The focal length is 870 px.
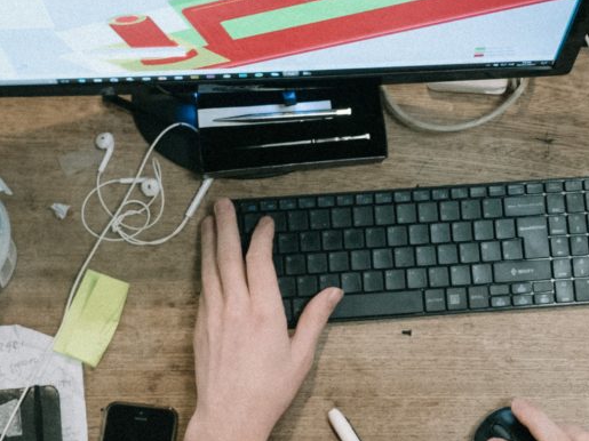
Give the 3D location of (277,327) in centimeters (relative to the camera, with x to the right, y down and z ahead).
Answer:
(-2, 10, 85)

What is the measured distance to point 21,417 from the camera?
0.84 m

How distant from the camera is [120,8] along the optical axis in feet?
2.33

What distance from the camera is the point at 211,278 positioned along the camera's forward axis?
868mm

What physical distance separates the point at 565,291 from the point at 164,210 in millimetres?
415

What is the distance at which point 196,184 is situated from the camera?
926mm

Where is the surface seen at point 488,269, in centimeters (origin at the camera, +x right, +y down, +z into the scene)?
(20, 5, 90)

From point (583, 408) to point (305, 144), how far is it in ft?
1.22

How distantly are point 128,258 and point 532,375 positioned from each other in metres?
0.42

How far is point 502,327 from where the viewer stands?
35.0 inches

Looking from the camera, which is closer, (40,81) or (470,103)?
(40,81)

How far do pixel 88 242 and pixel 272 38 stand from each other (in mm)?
303

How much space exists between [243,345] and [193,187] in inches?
7.3

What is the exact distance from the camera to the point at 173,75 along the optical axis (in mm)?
811

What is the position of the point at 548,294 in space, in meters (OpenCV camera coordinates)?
(0.25, 0.07, 0.89)

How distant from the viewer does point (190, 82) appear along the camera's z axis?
82 cm

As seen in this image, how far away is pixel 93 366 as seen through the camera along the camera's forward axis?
86 centimetres

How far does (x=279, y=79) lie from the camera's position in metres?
0.83

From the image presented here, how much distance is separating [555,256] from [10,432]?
561 mm
